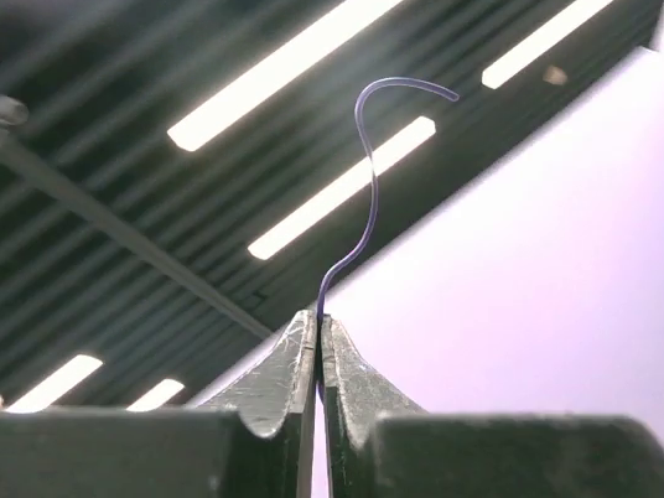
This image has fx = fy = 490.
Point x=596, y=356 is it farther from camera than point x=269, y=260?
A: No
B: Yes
A
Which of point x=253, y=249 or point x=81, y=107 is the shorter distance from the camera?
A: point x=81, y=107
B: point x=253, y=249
A
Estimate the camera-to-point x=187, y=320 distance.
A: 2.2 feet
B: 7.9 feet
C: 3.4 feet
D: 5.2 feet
B
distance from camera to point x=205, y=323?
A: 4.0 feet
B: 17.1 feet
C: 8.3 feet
C
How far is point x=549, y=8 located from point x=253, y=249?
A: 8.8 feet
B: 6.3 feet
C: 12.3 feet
B
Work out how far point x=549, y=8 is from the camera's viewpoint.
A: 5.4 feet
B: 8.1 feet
B
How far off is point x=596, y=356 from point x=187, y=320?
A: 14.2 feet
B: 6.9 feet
B
